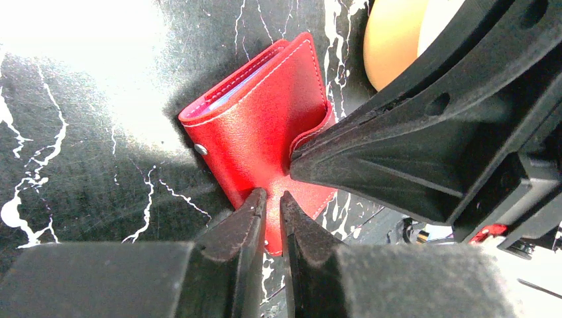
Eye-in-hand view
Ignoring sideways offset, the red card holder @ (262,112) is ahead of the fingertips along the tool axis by 19 mm.
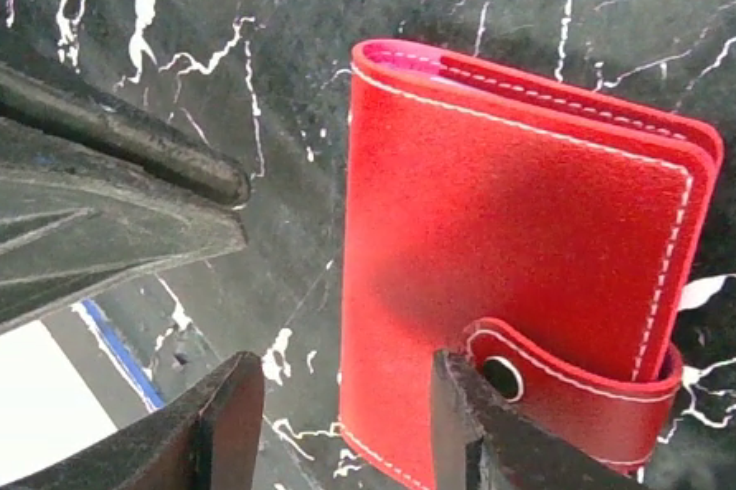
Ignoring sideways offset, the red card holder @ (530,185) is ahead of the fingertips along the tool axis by 10 mm.
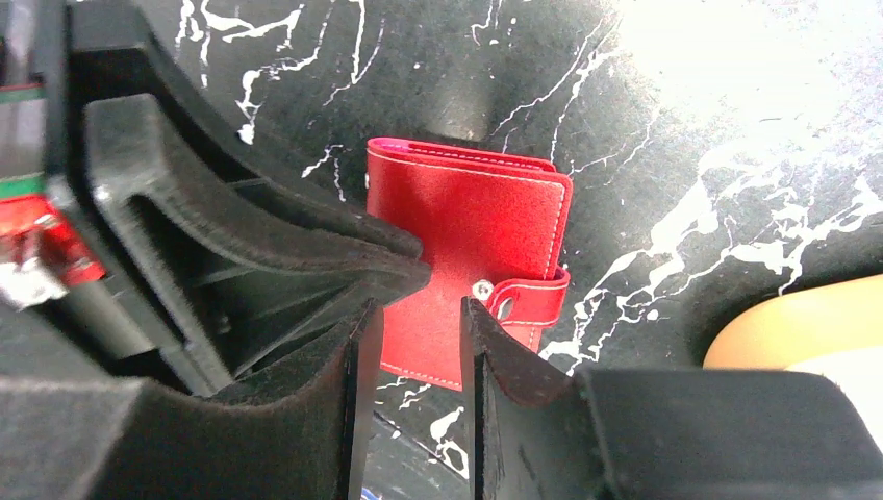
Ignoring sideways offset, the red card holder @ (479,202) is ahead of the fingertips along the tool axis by 39 mm.
